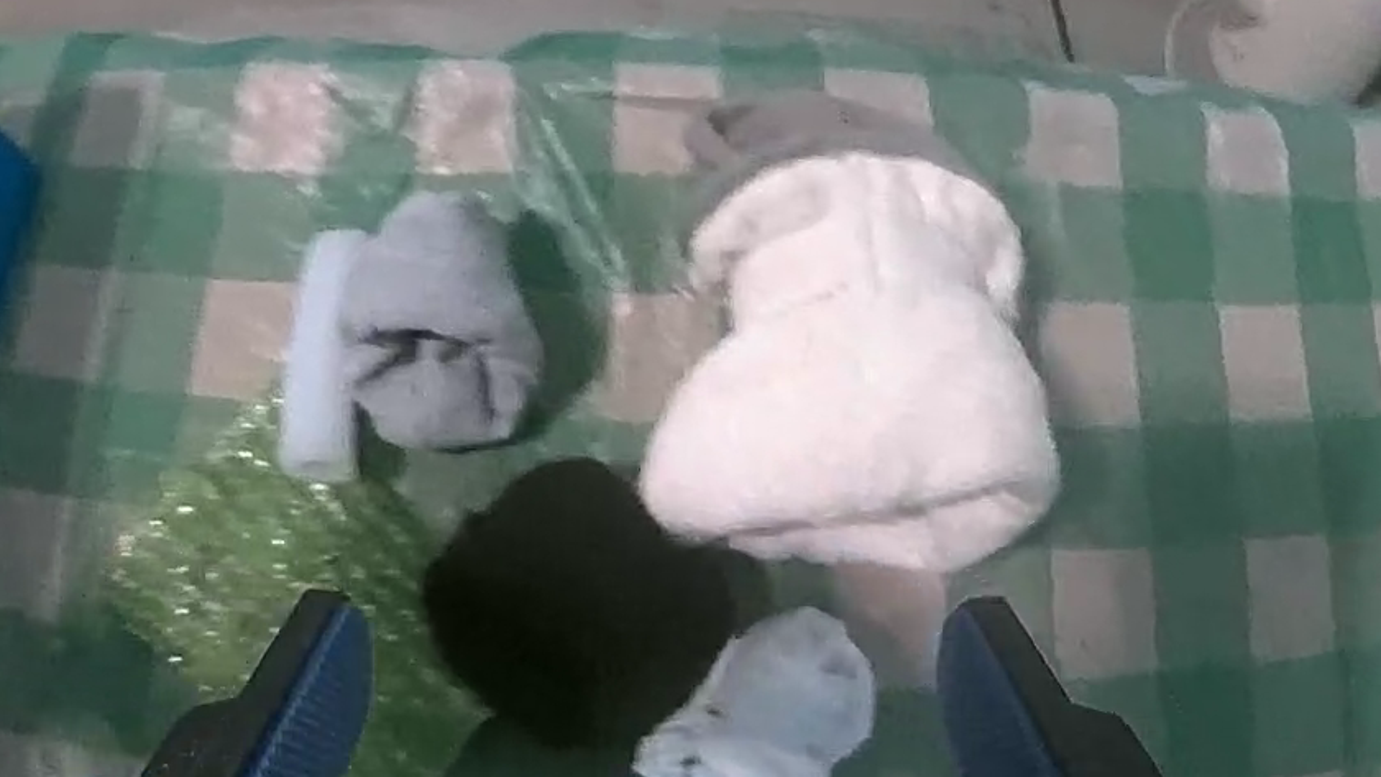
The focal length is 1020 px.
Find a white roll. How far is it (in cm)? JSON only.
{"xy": [319, 362], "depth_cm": 25.1}
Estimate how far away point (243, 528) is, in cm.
24.5
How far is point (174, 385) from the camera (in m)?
0.265
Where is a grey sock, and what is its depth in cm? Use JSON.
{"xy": [437, 345], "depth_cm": 24.4}
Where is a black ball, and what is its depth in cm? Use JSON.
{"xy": [577, 608], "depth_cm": 21.0}
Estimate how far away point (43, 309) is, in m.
0.266
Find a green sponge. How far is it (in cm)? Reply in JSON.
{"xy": [265, 559], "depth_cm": 24.1}
